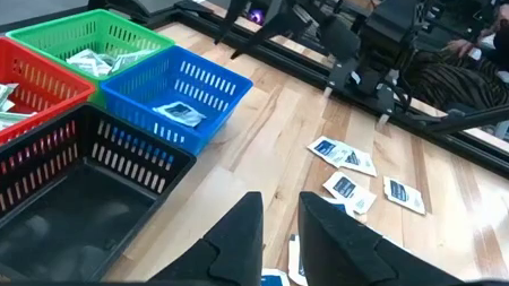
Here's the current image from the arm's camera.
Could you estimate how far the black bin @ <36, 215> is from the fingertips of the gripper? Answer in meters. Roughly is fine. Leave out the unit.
0.24
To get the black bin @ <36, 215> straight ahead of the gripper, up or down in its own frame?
down
